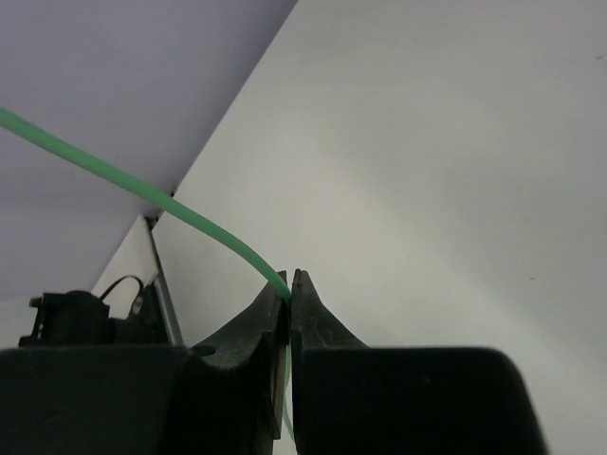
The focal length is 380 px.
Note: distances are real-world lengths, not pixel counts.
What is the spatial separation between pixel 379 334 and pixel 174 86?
0.533 metres

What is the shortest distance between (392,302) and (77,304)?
1.197 ft

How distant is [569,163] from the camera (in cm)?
23.3

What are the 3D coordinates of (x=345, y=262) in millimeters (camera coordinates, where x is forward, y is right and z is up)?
(333, 36, -28)

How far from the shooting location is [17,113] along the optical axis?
21.60 inches

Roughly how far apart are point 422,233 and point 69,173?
60.2 centimetres

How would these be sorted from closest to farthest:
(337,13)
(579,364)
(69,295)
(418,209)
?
(579,364) → (418,209) → (69,295) → (337,13)

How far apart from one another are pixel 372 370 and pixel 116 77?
66.7 centimetres

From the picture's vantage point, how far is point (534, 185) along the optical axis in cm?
24.3

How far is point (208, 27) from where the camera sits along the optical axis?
1.931 feet

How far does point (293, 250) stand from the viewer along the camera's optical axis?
385 millimetres

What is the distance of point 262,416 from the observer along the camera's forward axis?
0.061m

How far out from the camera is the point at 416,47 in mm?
359

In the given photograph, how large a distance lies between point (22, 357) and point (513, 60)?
1.118 feet

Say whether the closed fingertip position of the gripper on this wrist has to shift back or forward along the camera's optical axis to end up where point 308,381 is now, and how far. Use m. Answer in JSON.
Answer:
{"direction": "back", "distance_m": 0.117}

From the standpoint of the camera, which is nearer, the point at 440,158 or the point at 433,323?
the point at 433,323

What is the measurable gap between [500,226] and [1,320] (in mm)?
829

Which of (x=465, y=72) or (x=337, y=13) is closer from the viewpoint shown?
(x=465, y=72)

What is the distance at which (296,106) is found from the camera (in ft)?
1.546

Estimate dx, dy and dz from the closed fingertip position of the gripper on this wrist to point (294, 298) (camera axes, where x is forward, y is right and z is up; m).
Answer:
(-0.039, 0.002, -0.001)

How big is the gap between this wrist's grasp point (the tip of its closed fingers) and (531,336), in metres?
0.159

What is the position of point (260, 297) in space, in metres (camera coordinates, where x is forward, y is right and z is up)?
(0.113, -0.014, -0.020)

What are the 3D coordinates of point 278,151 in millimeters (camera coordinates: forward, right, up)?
(465, -33, 98)

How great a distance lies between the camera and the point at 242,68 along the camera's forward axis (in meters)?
0.644

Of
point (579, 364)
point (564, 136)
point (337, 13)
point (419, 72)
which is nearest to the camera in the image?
point (579, 364)

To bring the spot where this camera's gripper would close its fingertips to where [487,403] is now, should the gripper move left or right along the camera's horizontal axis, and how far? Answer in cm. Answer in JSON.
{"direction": "right", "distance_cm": 2.0}

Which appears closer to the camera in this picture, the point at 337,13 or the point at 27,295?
the point at 337,13
